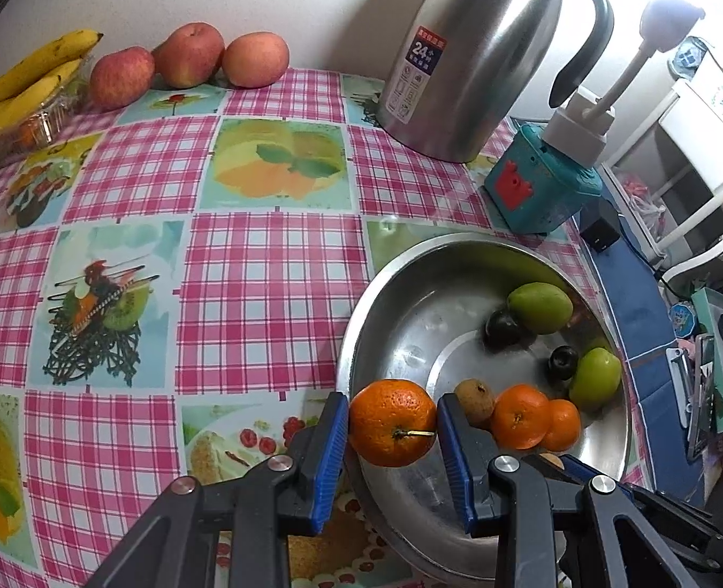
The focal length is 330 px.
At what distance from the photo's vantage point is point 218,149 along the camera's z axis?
0.245 meters

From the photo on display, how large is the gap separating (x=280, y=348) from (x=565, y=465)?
177mm

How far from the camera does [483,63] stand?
22.2cm

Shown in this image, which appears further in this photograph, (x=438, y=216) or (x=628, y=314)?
(x=628, y=314)

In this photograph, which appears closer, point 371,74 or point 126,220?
point 126,220

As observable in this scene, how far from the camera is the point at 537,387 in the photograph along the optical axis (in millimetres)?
220

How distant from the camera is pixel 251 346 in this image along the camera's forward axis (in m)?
0.184

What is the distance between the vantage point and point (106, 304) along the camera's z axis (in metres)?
0.168

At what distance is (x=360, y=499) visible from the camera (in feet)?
0.426

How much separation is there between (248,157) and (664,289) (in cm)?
60.4

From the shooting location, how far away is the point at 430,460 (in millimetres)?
176

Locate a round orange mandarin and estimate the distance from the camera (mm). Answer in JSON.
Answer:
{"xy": [393, 422], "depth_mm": 115}

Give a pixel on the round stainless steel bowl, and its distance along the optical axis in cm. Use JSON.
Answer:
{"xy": [351, 345], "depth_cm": 16.4}

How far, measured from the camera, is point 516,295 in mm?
225

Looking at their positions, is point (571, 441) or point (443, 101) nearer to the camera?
point (571, 441)

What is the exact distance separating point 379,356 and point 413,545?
108mm

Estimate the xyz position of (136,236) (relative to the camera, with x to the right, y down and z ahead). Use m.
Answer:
(-0.163, -0.043, 0.194)

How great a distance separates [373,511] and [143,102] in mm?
428

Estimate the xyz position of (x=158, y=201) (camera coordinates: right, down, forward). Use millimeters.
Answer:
(-156, -72, 210)
